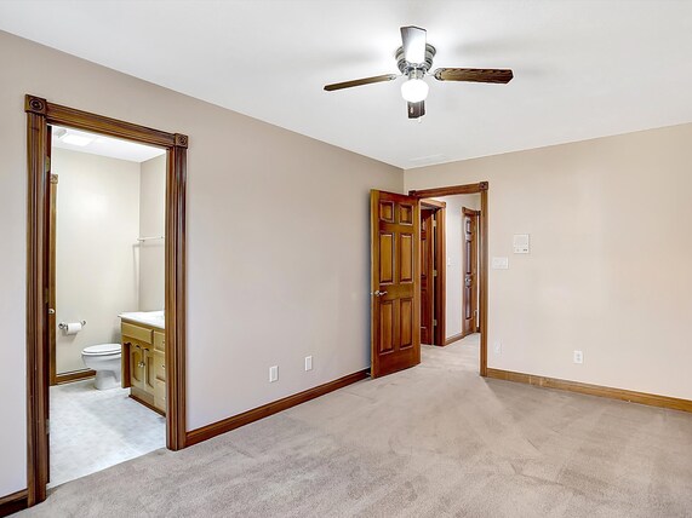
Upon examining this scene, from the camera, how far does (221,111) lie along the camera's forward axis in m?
2.96

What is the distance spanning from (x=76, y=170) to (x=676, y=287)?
19.2ft

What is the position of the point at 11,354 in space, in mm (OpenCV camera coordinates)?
(-1707, 486, 2046)

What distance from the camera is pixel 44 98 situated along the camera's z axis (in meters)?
2.14

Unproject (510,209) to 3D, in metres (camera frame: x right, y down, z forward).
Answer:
(1.74, -0.52, 4.19)

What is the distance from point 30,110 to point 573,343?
4.48 meters

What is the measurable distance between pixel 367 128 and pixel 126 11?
201 cm

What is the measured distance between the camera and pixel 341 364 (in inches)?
159

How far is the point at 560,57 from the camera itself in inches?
87.2

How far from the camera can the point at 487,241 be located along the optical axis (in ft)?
14.2

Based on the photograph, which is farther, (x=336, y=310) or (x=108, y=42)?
(x=336, y=310)

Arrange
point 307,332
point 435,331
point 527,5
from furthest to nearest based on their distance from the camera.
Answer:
point 435,331
point 307,332
point 527,5

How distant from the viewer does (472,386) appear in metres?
3.98

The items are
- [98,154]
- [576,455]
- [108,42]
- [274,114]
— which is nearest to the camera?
[108,42]

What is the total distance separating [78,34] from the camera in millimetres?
2036

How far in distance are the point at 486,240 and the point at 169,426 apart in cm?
345

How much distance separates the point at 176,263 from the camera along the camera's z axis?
8.80ft

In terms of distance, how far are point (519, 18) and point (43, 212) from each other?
8.52 feet

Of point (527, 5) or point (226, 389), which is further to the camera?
point (226, 389)

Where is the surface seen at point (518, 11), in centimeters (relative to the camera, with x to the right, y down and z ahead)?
(78, -113, 180)

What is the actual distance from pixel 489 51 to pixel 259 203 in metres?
1.94

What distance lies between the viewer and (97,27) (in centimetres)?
197
